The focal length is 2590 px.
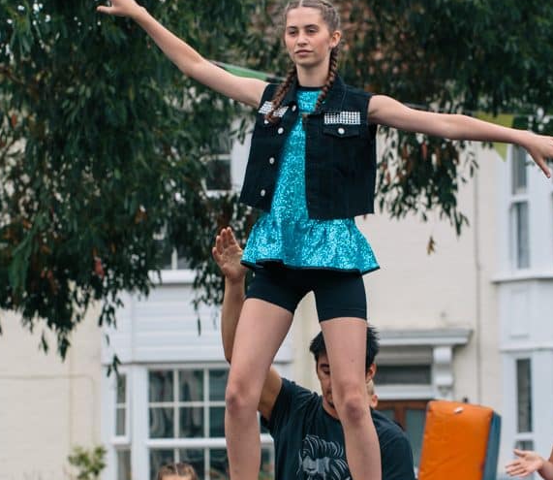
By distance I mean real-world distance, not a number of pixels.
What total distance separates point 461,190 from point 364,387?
26937 mm

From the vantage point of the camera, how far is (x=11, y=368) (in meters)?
37.7

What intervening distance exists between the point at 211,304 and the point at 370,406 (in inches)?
557

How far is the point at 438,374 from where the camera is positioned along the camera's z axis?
35.1 m

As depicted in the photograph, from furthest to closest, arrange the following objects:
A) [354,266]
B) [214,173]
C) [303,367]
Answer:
[303,367], [214,173], [354,266]

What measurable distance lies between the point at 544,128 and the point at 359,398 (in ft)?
40.4

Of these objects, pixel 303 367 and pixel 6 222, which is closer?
pixel 6 222

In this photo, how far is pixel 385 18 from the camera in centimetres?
1930

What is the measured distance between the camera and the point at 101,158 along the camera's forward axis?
15.4 meters

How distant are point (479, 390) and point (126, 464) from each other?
5.20 metres

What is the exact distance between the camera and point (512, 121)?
58.1 feet

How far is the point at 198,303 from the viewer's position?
19.7 meters

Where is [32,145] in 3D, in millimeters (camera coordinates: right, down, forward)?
(-1554, -598, 16485)

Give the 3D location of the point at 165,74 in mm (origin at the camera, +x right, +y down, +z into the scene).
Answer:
(-645, -959, 14992)

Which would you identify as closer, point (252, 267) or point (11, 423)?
point (252, 267)

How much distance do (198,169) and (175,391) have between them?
1804 centimetres

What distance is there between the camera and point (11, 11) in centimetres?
1364

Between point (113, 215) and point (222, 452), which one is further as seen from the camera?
point (222, 452)

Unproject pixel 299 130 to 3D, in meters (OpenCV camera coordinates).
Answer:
(0.07, -0.33, 7.81)

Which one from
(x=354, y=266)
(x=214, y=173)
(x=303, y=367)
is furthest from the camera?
(x=303, y=367)

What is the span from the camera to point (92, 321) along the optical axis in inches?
1449

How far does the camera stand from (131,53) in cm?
1501

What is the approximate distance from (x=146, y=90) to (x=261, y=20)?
217 inches
